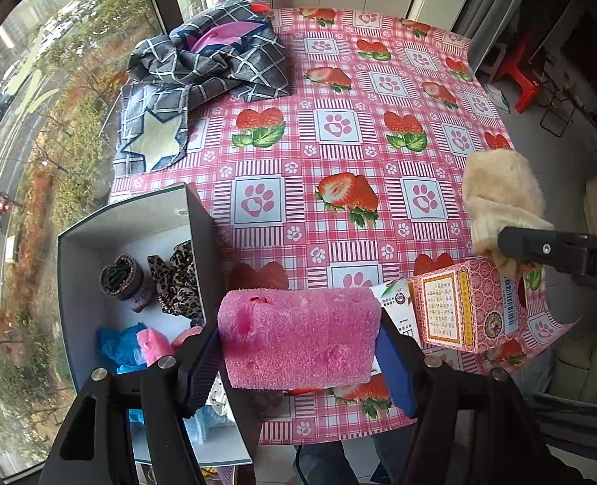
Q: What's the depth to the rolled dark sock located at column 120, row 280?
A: Roughly 23.0 cm
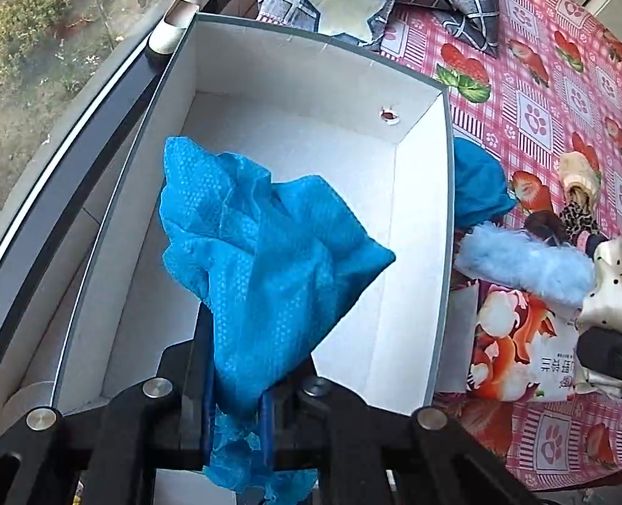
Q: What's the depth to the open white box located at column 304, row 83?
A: Roughly 29.3 cm
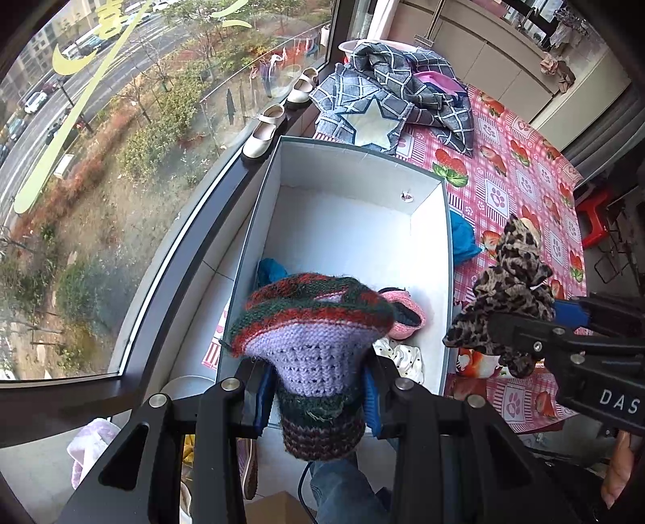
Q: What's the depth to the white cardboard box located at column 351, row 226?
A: Roughly 32.9 cm
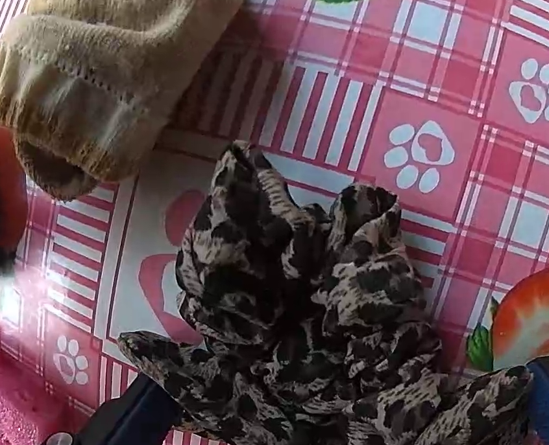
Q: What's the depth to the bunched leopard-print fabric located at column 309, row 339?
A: Roughly 9.1 cm
